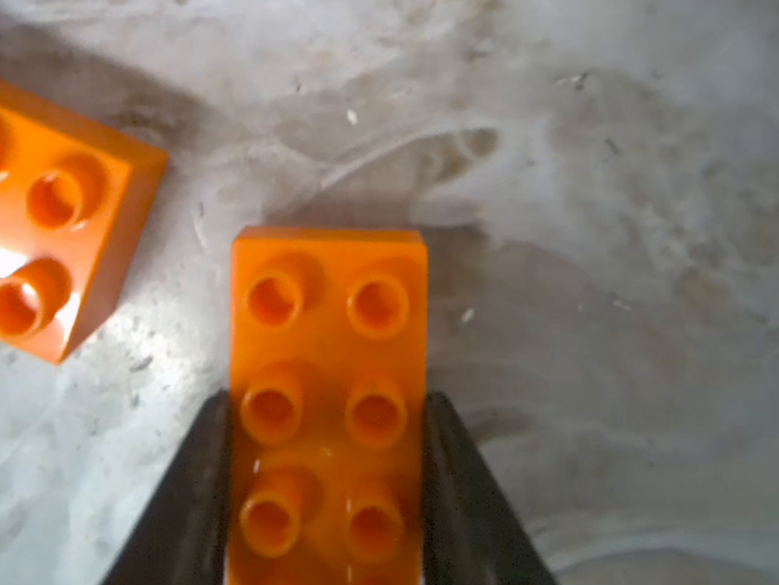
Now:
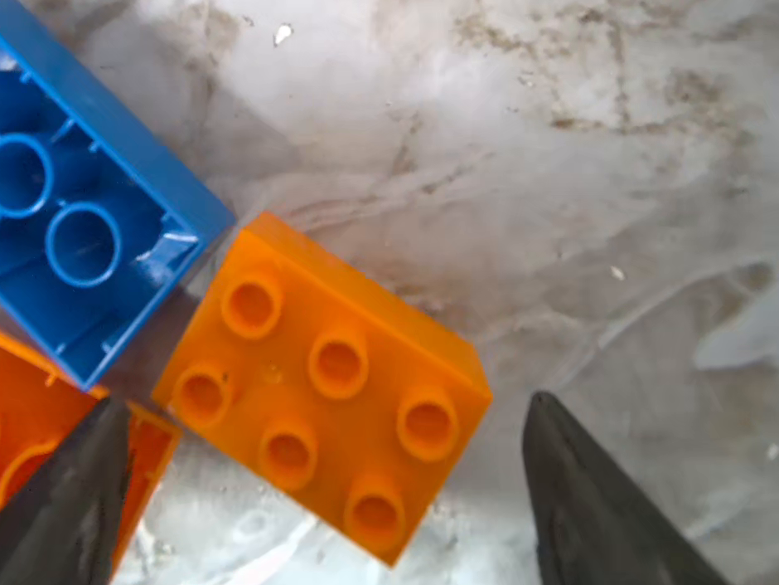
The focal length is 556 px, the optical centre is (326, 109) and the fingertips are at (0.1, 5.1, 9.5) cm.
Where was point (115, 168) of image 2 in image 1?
out of view
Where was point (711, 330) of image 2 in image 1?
[430, 188]
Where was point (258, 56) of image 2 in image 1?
out of view
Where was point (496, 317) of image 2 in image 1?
[226, 141]
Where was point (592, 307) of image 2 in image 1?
[321, 146]
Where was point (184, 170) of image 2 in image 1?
out of view
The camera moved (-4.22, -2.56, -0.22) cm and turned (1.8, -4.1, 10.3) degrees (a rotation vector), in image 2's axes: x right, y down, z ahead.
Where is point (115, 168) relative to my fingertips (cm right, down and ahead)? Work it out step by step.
In image 1: out of view, so can't triangulate
Depth ≈ 10.3 cm
Right of the camera = (x − centre x) × depth / focal length = (115 − 326) × 10.3 / 556 = -3.9 cm
Down from the camera = (y − centre y) × depth / focal length = (168 − 109) × 10.3 / 556 = 1.1 cm
Offset = (right, down, depth) − fingertips = (-3.9, 1.1, 10.3) − (0.1, 5.1, 9.5) = (-4.0, -4.0, 0.8) cm
If I closed now, would that point be between the fingertips? no
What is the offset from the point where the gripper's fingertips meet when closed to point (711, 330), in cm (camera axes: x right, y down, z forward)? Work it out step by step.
In image 1: (430, 188)
Lens distortion: small
Corrected for the turn = (430, 188) rotated by (-1.8, 4.1, -10.3) degrees = (487, 183)
Shift in x = 487 − 711 = -224 px
Pixels from centre = 487 − 326 = 161 px
Depth = (focal length × move right − pixels from centre × move ahead) / shift = (556 × (-4.22) − 161 × (-0.22)) / (-224) = (-2346.32 − (-35.42)) / (-224) = -2310.9 / (-224) = 10.3 cm
Right of the camera ≈ 7.1 cm
Down from the camera ≈ 3.8 cm
Offset = (right, down, depth) − fingertips = (7.1, 3.8, 10.3) − (0.1, 5.1, 9.5) = (7.0, -1.3, 0.8) cm
If I closed now, would that point be between the fingertips? no
